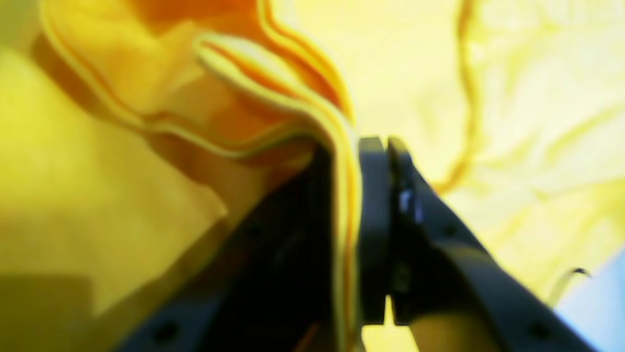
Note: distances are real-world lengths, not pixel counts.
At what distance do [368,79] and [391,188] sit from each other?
7.5 centimetres

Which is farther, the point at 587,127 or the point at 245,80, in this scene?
the point at 587,127

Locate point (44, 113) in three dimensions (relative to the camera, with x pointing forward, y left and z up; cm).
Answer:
(11.1, 6.4, 1.5)

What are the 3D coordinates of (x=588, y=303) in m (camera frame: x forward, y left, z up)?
(0.233, -0.155, -0.072)

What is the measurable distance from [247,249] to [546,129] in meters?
0.173

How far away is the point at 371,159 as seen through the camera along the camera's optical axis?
0.323 ft

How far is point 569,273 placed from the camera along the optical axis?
0.698ft

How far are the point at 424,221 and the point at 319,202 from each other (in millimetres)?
23

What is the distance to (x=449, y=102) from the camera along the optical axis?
0.583 feet

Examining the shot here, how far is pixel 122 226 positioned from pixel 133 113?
29 millimetres

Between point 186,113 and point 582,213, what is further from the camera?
point 582,213

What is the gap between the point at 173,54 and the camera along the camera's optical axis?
0.114 m

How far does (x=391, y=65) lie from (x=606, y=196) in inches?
5.81

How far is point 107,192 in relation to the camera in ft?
0.380

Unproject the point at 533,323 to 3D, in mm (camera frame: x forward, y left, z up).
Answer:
(60, -32, -21)

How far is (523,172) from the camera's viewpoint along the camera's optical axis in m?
0.193

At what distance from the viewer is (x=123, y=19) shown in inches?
4.36

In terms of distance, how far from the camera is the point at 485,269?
0.235ft

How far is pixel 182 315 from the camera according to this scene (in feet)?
0.221

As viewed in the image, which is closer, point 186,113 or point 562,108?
point 186,113

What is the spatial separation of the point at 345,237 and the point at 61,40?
0.080m
